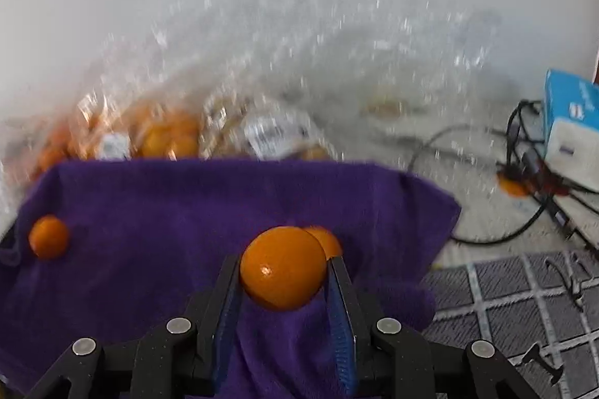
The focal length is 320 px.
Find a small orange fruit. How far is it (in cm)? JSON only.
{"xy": [284, 263], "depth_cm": 10.1}
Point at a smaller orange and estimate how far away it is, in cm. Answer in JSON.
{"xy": [333, 242], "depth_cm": 17.4}
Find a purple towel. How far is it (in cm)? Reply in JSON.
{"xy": [153, 229], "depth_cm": 23.6}
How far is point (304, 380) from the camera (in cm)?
13.9
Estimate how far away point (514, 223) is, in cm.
18.8
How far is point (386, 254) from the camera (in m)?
0.159
